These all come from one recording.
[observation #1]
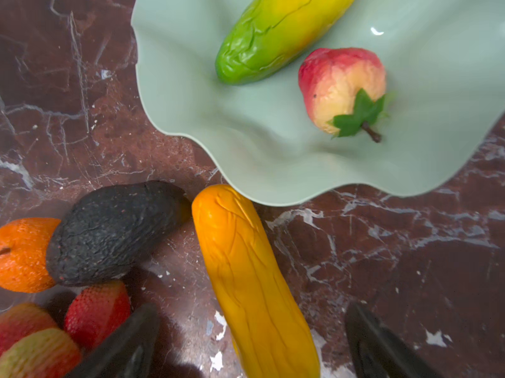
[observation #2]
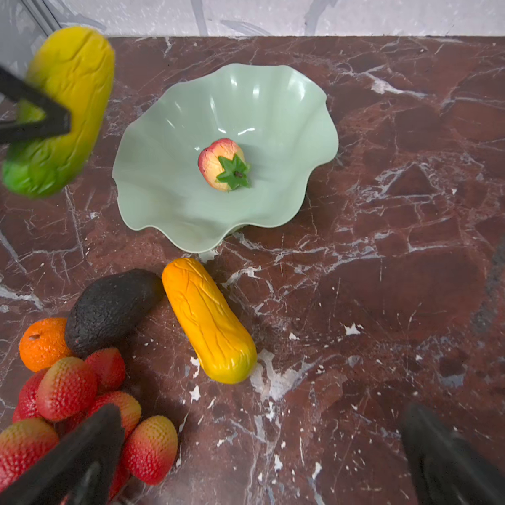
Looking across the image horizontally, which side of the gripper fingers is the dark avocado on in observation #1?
Left
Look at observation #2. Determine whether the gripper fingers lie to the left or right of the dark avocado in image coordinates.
Right
